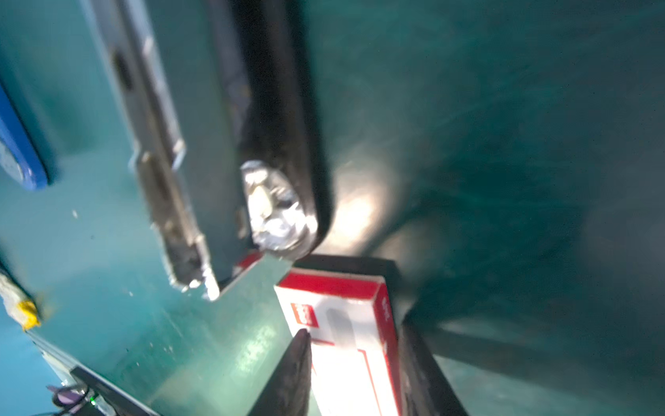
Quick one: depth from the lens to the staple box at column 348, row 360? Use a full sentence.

Looking through the camera, the staple box at column 348, row 360 is about 9.3cm away.

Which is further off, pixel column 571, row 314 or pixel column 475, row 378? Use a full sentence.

Depth comparison of pixel column 571, row 314 and pixel column 475, row 378: the farther is pixel column 475, row 378.

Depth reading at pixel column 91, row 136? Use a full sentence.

The range from the camera to pixel column 91, row 136 is 13.5cm.

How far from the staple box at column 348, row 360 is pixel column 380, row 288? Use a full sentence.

The direct distance between pixel column 380, row 288 and the staple box at column 348, row 360 works out to 2.8cm.

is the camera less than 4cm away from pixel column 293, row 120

No

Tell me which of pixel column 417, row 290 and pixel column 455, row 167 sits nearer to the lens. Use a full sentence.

Of pixel column 417, row 290 and pixel column 455, row 167, the lower depth value goes to pixel column 455, row 167.

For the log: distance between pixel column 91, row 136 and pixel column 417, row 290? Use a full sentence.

Pixel column 91, row 136 and pixel column 417, row 290 sit about 16.3cm from each other.

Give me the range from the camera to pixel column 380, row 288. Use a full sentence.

From the viewpoint of this photo, pixel column 380, row 288 is 8.5cm away.

